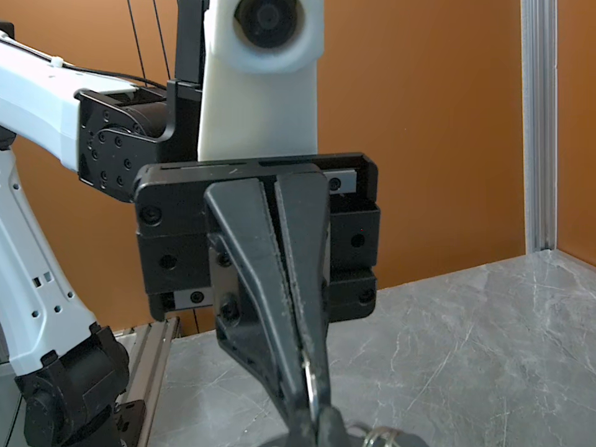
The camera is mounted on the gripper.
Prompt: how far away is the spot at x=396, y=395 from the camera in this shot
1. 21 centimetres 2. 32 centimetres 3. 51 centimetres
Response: 3

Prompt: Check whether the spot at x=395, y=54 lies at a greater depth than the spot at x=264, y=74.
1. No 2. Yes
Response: 2

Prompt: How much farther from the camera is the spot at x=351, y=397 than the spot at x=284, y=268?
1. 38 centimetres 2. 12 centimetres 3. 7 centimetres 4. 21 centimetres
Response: 1

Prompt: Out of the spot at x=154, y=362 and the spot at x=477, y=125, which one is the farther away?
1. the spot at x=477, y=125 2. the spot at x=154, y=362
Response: 1

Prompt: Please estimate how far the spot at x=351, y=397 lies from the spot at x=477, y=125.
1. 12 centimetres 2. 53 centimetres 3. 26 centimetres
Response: 2

